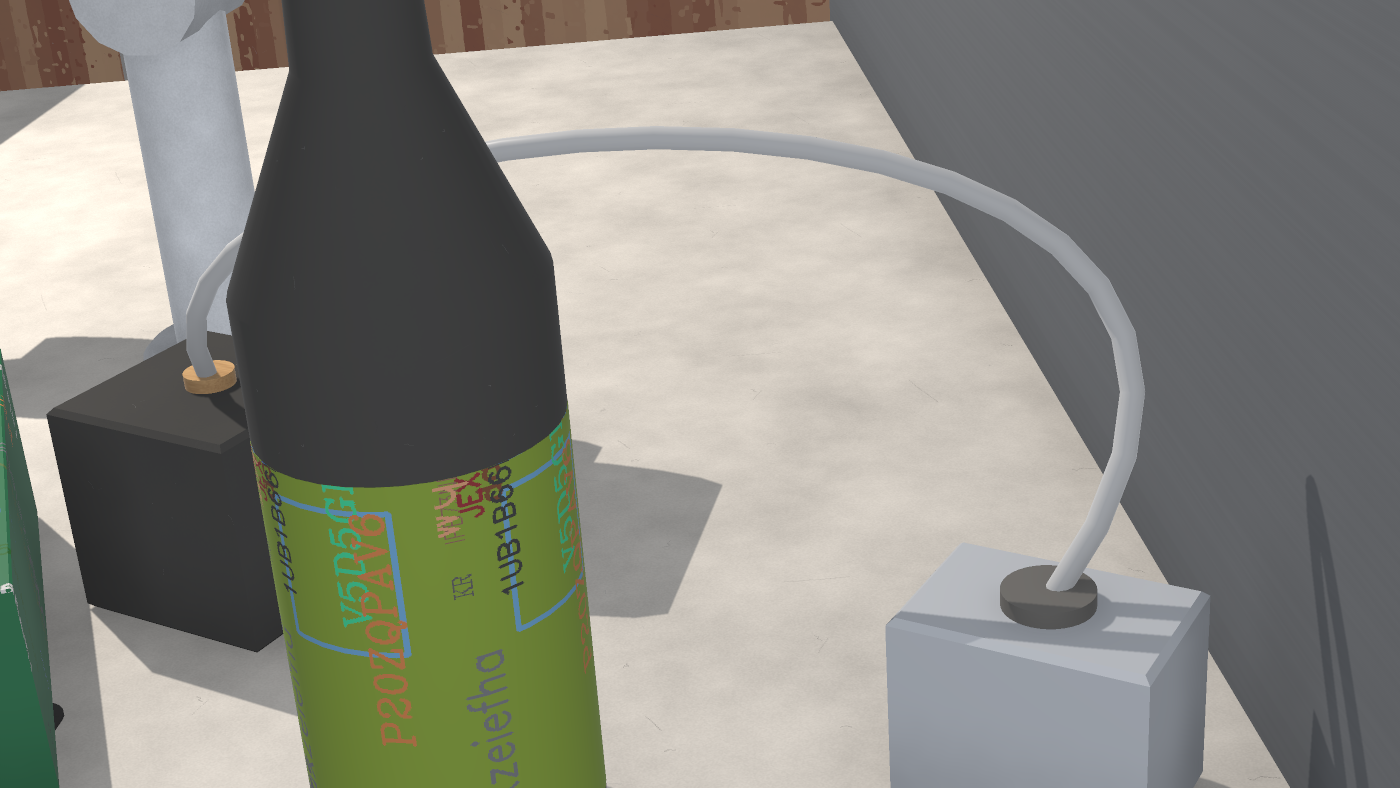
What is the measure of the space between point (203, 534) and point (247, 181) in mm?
205

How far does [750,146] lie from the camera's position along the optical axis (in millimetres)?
571

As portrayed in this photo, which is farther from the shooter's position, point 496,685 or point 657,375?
point 657,375

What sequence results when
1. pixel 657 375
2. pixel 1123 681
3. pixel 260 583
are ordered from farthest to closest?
pixel 657 375, pixel 260 583, pixel 1123 681

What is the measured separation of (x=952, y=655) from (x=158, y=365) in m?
0.320

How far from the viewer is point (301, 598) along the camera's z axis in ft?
1.555

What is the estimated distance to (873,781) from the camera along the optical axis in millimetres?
591

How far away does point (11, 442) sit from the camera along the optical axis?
0.712 meters

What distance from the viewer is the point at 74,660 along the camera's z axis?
685mm

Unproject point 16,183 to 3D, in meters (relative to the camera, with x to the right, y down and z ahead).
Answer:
(-0.405, -0.125, 1.195)

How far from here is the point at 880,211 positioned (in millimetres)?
1049

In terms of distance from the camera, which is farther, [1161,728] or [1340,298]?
[1161,728]

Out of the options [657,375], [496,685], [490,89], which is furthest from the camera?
[490,89]

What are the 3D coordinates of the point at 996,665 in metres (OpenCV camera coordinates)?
(0.080, 0.073, 0.540)

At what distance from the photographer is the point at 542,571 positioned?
1.564 ft

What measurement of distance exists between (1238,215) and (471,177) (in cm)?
24.0

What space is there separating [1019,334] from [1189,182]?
10.77 inches

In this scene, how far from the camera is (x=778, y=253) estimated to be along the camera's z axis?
1.001 metres

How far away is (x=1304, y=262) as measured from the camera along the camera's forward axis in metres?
0.524

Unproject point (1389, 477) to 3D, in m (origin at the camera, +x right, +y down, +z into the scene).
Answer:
(0.164, 0.020, 0.480)

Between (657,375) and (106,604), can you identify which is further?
(657,375)

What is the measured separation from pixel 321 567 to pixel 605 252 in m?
0.567

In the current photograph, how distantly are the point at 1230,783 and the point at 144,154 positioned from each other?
1.603 ft
